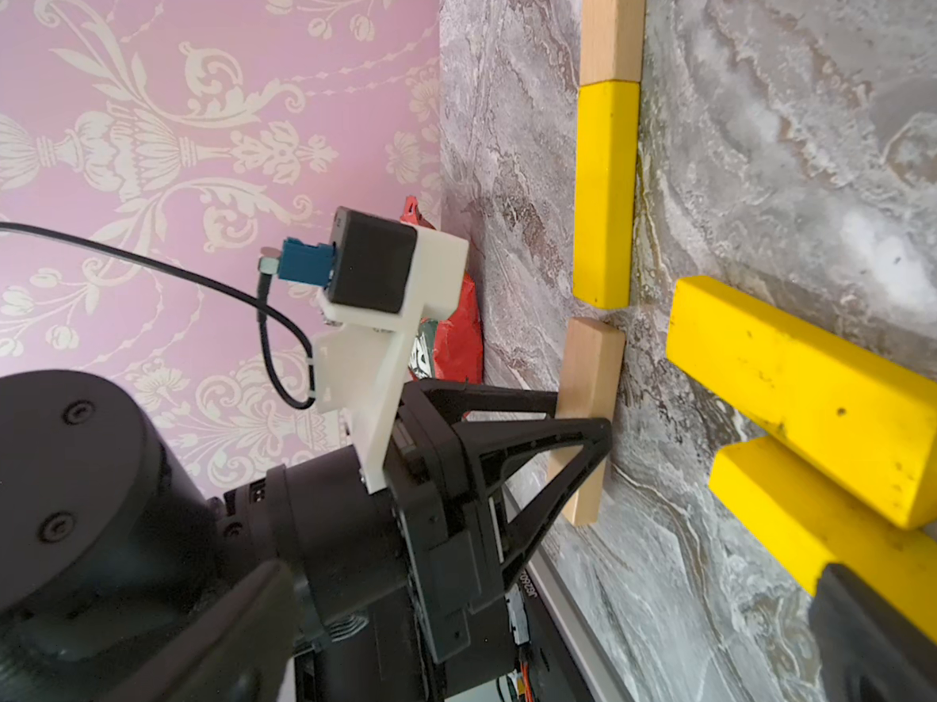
I can touch the yellow bar at (606, 101) with my fingertips by moving 23 millimeters right, 55 millimeters up and 169 millimeters forward.
I can touch the yellow block at (881, 428) with my fingertips by moving 77 millimeters right, 6 millimeters up and 36 millimeters forward.
